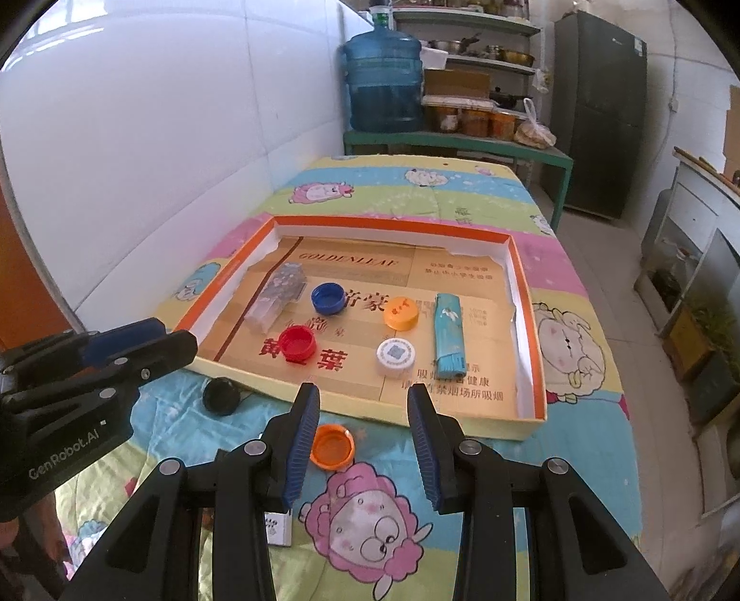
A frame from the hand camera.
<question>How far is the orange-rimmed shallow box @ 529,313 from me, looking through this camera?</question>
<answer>22.1 centimetres</answer>
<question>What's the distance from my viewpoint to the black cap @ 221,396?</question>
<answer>19.7 centimetres</answer>
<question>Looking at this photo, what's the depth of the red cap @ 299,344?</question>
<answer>24.0 centimetres</answer>
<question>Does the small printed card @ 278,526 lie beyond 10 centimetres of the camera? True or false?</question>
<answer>True</answer>
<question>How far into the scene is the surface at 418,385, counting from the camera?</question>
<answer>11.4 centimetres</answer>
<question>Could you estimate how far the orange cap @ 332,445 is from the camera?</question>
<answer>17.6 centimetres</answer>
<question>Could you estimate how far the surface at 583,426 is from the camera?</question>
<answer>16.9 centimetres</answer>
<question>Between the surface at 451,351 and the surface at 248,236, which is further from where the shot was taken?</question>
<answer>The surface at 248,236</answer>
